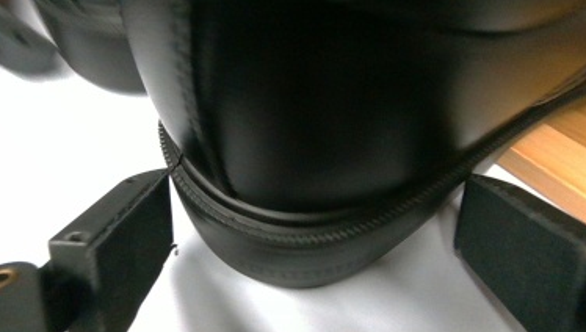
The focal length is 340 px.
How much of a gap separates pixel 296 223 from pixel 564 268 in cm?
5.0

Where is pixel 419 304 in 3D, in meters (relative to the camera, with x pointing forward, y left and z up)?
(0.105, -0.038, -0.042)

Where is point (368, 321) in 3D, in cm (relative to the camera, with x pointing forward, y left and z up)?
(10.2, -2.2, -4.6)

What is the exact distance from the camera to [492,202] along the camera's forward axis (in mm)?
79

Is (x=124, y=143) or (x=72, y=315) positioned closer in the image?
(x=72, y=315)

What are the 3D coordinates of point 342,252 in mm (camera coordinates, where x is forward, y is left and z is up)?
(77, -11, -20)

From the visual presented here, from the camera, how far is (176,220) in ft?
0.338

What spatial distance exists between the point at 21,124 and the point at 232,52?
14.9cm

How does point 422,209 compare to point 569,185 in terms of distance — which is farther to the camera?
point 569,185

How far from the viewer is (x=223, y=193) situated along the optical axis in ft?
0.244

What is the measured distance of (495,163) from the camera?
126mm

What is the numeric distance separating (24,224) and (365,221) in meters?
0.124

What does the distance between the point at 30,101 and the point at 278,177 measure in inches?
5.95

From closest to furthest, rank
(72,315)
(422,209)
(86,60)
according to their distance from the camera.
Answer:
(72,315) → (422,209) → (86,60)

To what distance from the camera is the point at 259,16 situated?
0.133 ft

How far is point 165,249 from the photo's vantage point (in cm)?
8.4

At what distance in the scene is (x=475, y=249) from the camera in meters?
0.085

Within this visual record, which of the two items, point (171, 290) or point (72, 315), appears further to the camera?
point (171, 290)

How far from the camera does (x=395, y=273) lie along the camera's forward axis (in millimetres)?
110

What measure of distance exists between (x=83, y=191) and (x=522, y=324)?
13.9 cm

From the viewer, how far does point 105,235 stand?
2.38 inches

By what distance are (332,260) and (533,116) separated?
7.0 cm

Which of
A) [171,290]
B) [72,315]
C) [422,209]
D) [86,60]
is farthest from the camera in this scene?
[86,60]
